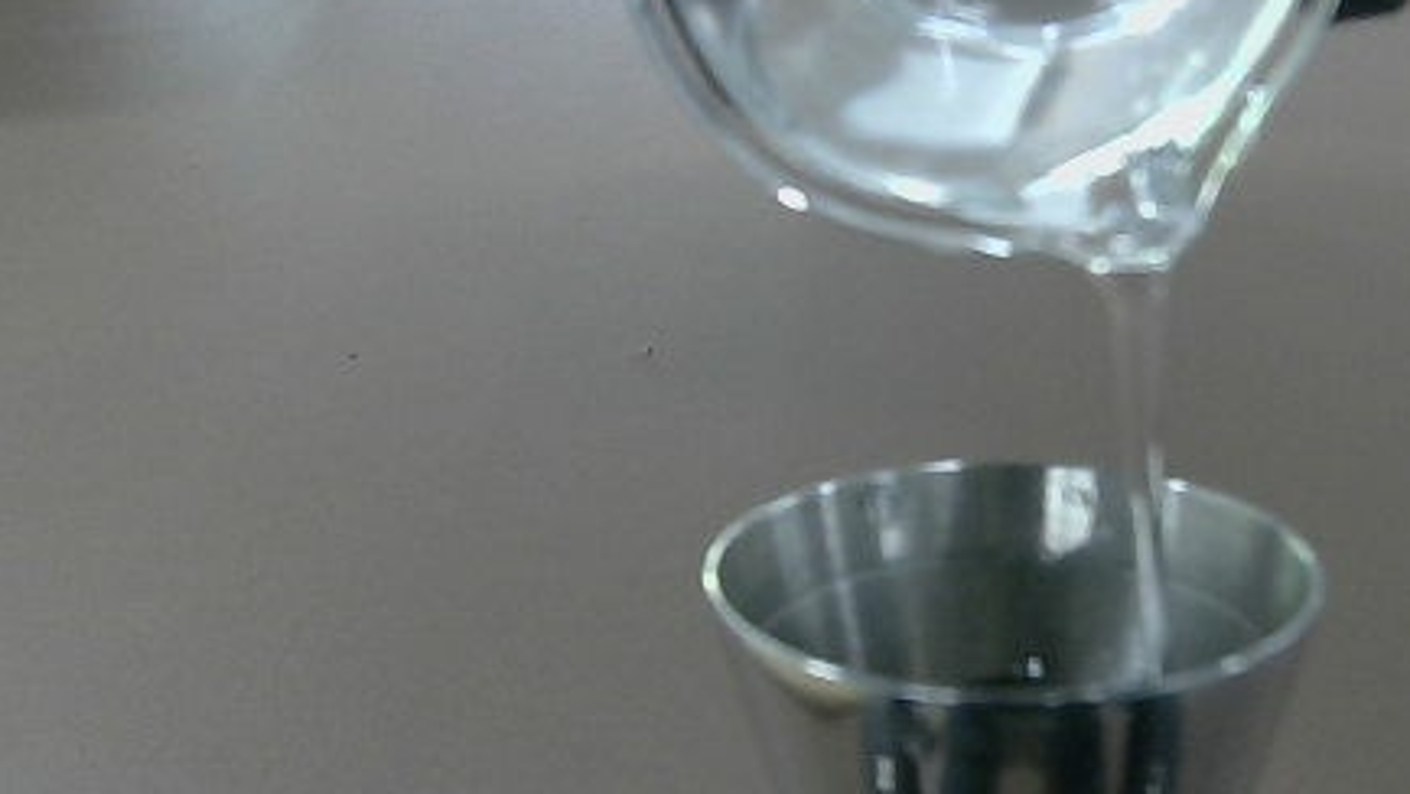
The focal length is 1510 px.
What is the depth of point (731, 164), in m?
0.54
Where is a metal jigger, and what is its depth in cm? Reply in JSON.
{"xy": [1014, 759], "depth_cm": 10.9}
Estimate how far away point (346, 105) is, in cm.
61.0
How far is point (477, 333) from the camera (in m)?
0.47
